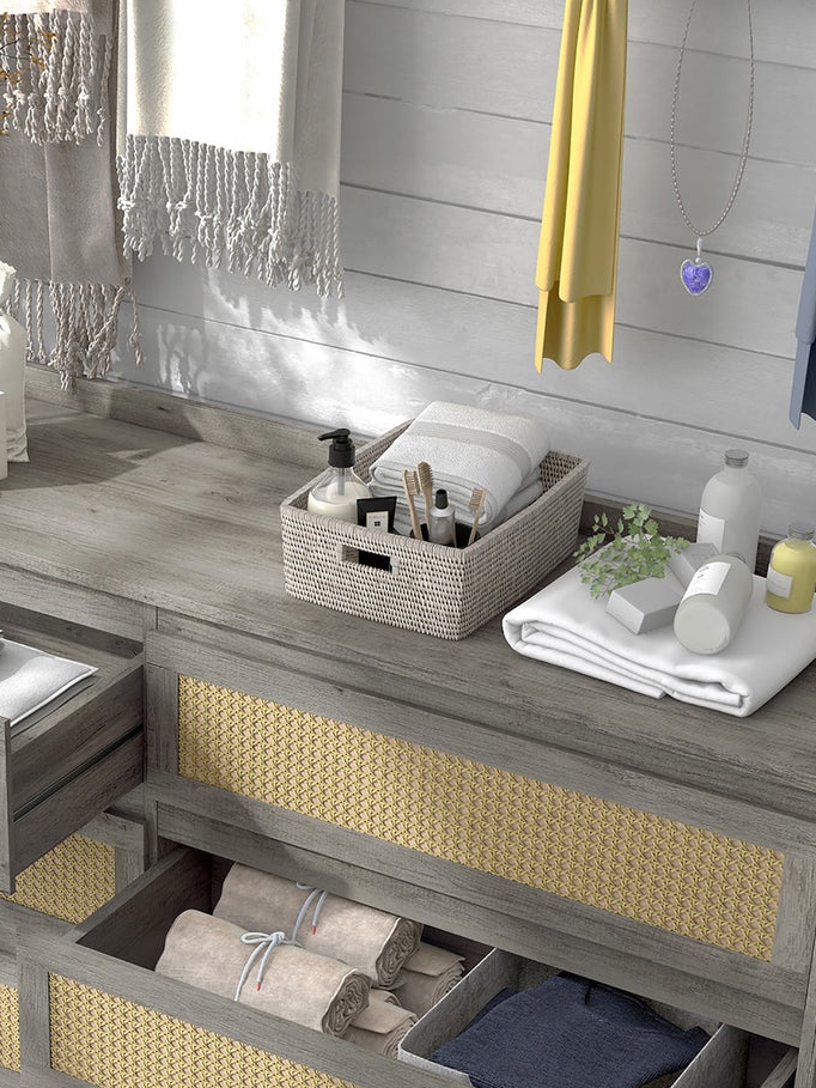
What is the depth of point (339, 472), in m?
2.227
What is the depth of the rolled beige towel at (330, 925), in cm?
237.9
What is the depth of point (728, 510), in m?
2.172
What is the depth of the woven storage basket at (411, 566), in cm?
218.9
